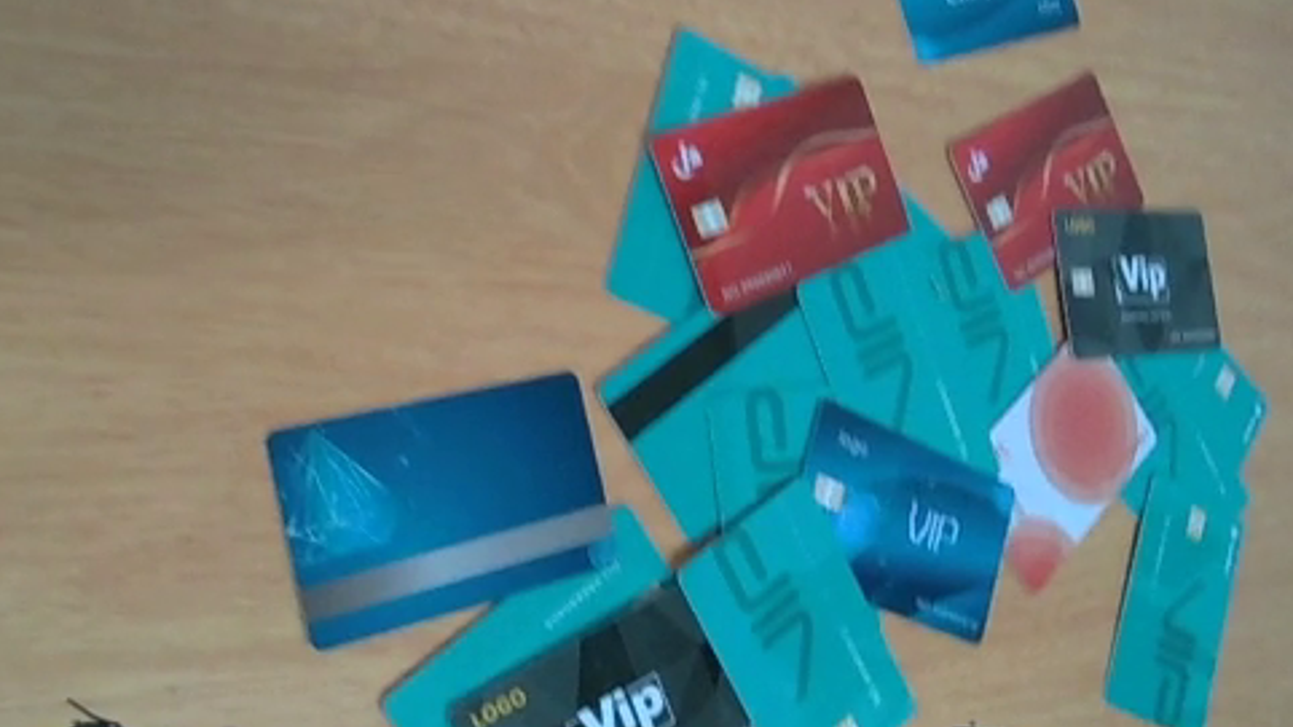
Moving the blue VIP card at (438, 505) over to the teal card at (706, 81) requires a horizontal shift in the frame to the right.
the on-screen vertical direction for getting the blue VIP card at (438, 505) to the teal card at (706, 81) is up
